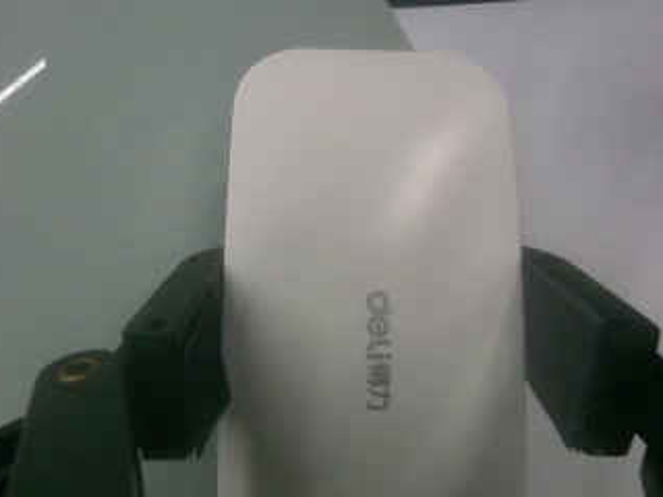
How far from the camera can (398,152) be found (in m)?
0.09

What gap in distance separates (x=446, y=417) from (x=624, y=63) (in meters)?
0.36

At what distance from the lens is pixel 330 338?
8.5cm

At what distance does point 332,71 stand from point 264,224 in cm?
3.5

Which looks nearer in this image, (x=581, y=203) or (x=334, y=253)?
(x=334, y=253)

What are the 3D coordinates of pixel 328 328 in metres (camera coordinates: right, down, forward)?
(-0.001, 0.015, 0.085)

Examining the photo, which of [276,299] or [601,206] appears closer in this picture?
[276,299]

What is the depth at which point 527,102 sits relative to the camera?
0.34 m

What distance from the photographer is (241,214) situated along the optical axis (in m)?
0.09

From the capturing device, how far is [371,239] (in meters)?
0.09

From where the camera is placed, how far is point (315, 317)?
0.279ft

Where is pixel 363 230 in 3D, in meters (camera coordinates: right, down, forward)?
(0.006, -0.003, 0.087)

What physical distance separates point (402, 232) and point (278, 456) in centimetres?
4.8

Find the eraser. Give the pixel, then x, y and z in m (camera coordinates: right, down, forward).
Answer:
(373, 280), at (0.008, 0.006, 0.086)

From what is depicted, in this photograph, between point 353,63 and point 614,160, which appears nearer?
point 353,63

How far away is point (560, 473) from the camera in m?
0.18

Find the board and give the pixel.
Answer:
(52, 208)

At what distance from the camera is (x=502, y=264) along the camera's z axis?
0.294ft
